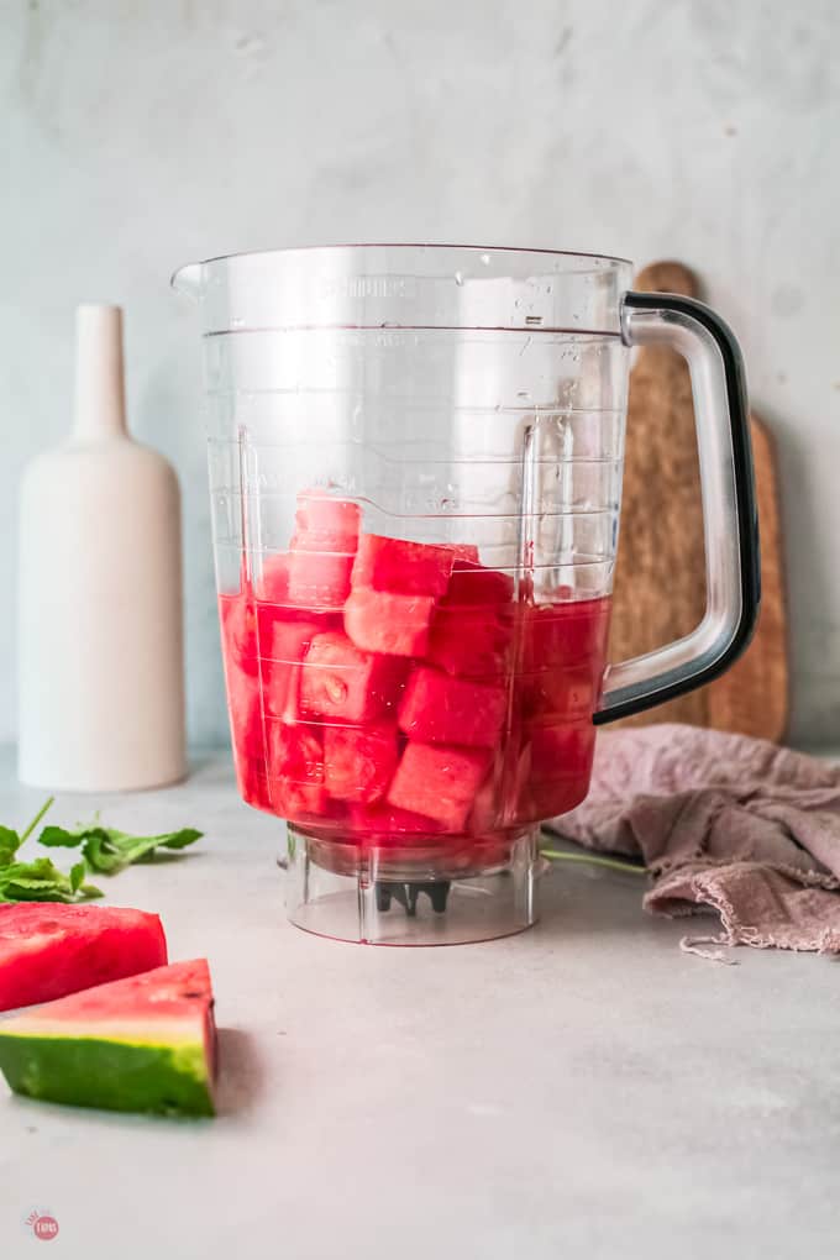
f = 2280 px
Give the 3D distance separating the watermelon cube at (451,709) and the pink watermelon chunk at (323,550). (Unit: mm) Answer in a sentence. The pink watermelon chunk at (323,550) lies at a distance from the watermelon cube at (451,709) of about 71 mm.
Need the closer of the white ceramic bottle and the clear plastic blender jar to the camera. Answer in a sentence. Looking at the white ceramic bottle and the clear plastic blender jar, what sits nearer the lens is the clear plastic blender jar.
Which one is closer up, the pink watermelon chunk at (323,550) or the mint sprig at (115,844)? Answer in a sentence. Between the mint sprig at (115,844) and the pink watermelon chunk at (323,550), the nearer to the camera turns out to be the pink watermelon chunk.
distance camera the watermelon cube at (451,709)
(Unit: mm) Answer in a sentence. The distance between the lens and the watermelon cube at (451,709) is 786 mm.
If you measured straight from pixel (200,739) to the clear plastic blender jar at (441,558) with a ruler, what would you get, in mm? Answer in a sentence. The 3D distance between pixel (200,739) and the clear plastic blender jar at (441,558) comes to 434 mm.
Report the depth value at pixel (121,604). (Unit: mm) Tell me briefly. Looking through the camera, pixel (121,604) is about 1061 mm away.
